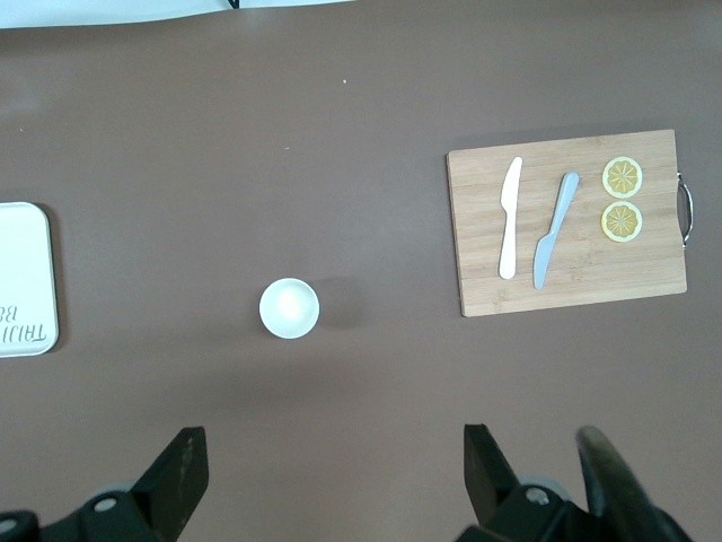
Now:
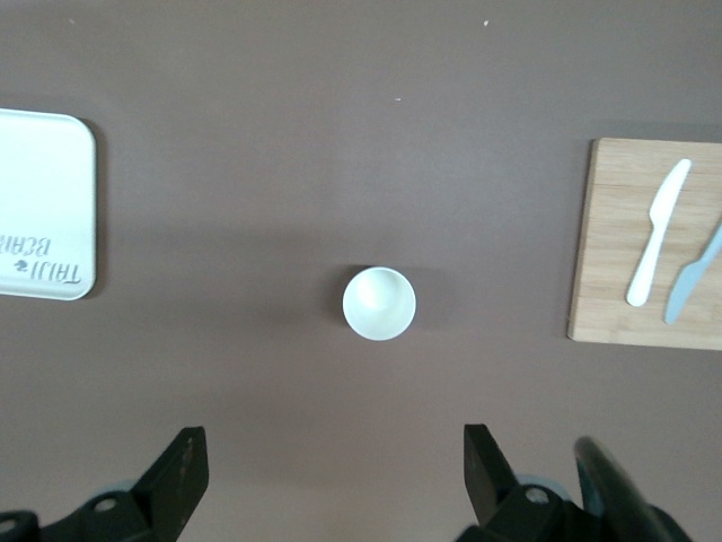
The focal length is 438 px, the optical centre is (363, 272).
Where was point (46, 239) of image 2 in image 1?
[13, 307]
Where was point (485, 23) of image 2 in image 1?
[344, 81]
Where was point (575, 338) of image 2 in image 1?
[467, 314]
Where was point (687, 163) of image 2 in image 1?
[519, 160]
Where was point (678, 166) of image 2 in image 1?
[513, 163]
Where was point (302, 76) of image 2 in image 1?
[209, 142]
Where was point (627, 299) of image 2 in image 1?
[501, 275]
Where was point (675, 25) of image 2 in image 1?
[486, 62]
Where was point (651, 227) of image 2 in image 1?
[505, 214]
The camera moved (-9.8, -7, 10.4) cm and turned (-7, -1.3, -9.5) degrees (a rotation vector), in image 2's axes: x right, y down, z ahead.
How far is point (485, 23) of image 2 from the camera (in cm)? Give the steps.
Match in image 1: (344, 81)
Lens distortion: small
With the camera's turn undone = (344, 81) rotated by (7, 1.3, 9.5) degrees = (391, 14)
Parallax in x = 391 - 485 = -94 px
Pixels from centre = 391 - 363 = 28 px
Depth = (focal length · move right - pixels from centre · move ahead) / parallax = (438 · (-9.8) - 28 · 10.4) / (-94) = (-4292.4 - 291.2) / (-94) = -4583.6 / (-94) = 48.8 cm
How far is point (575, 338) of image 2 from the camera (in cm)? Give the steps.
Match in image 1: (467, 314)
Lens distortion: small
With the camera's turn undone = (467, 314) rotated by (7, 1.3, 9.5) degrees = (473, 278)
Parallax in x = 473 - 575 = -102 px
Pixels from centre = 473 - 363 = 110 px
Depth = (focal length · move right - pixels from centre · move ahead) / parallax = (438 · (-9.8) - 110 · 10.4) / (-102) = (-4292.4 - 1144) / (-102) = -5436.4 / (-102) = 53.3 cm
